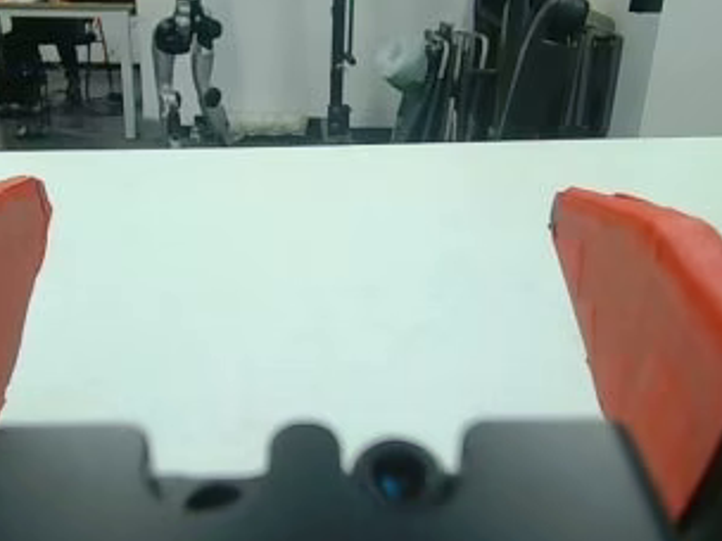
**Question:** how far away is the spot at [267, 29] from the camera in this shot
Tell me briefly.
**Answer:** It's 335.6 centimetres away.

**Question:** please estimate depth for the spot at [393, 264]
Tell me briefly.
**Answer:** It's about 42.9 centimetres away.

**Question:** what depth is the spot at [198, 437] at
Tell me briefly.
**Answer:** I'd estimate 25.9 centimetres.

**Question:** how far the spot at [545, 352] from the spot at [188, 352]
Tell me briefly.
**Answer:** 16.3 centimetres

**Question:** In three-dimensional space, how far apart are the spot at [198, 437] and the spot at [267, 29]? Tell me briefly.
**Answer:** Just about 334.6 centimetres.

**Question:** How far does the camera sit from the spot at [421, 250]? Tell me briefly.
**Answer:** Estimated at 45.6 centimetres.

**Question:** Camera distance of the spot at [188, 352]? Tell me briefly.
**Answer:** Close to 31.8 centimetres.

